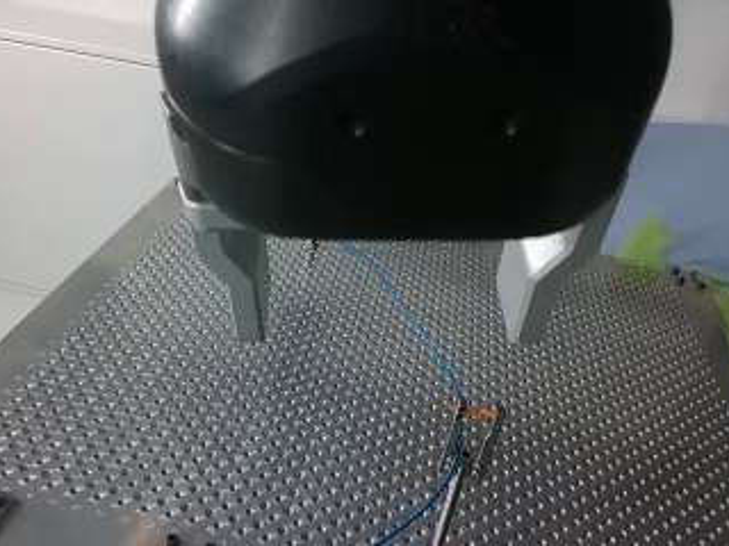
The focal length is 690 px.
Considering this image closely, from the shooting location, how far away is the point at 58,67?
61.15 inches

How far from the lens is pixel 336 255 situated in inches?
37.40

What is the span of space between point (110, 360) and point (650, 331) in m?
0.657

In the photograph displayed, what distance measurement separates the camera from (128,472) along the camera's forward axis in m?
0.570

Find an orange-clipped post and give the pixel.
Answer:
(477, 415)

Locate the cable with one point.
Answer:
(413, 321)

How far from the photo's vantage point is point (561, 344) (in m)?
0.842

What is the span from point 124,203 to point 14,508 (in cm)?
127.4

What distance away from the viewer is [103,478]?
0.560 m

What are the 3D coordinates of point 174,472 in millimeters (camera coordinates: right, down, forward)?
(-162, 169, 578)

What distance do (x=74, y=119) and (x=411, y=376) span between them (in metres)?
1.226

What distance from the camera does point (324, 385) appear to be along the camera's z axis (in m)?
0.706

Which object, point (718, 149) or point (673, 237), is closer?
point (673, 237)

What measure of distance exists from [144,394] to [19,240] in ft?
4.486

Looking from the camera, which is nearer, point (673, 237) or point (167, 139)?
point (673, 237)

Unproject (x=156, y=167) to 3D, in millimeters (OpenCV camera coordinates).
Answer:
(-495, -252, 1637)

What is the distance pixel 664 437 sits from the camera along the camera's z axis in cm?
72.1

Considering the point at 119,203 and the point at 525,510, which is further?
the point at 119,203

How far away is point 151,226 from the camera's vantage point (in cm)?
94.2
